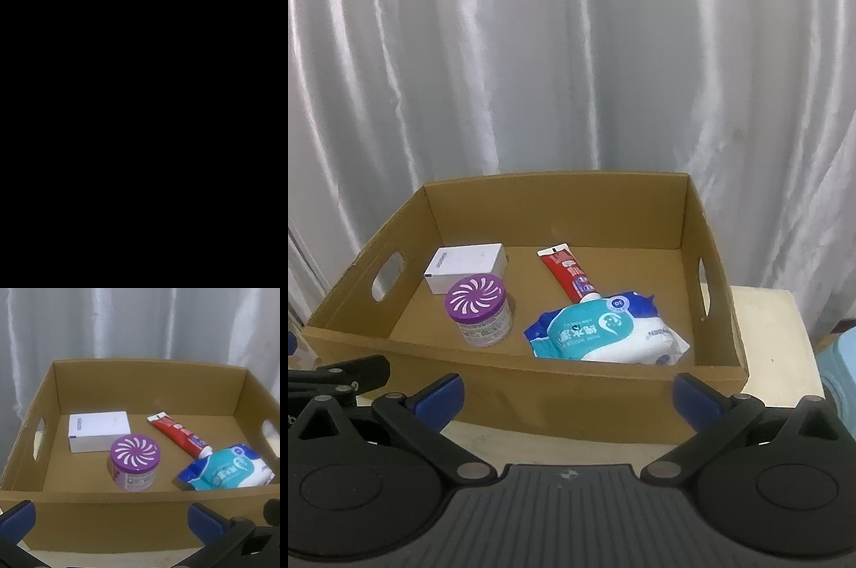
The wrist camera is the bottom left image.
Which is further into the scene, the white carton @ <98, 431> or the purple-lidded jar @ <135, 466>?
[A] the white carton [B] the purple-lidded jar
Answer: A
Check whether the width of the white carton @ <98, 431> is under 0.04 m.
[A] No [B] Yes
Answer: A
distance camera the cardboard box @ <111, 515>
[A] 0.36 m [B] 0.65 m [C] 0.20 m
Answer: C
